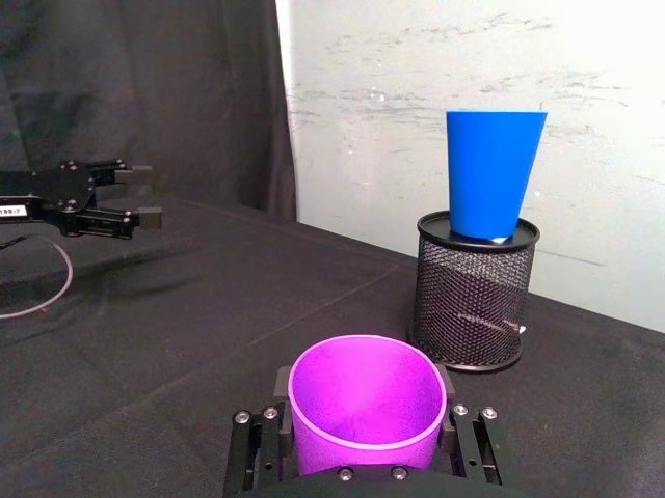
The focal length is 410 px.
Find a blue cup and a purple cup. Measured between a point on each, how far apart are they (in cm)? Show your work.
Blue cup: at (493, 145), depth ≈ 25.1 cm
Purple cup: at (366, 393), depth ≈ 16.8 cm
Gap across the image ≈ 15.0 cm
Depth gap = 25.1 − 16.8 = 8.3 cm
Straight-line distance = √(gap across the image² + depth gap²) = √(15.0² + 8.3²) = 17.1 cm
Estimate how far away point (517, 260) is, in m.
0.269
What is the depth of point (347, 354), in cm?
16.3
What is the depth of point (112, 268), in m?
0.480
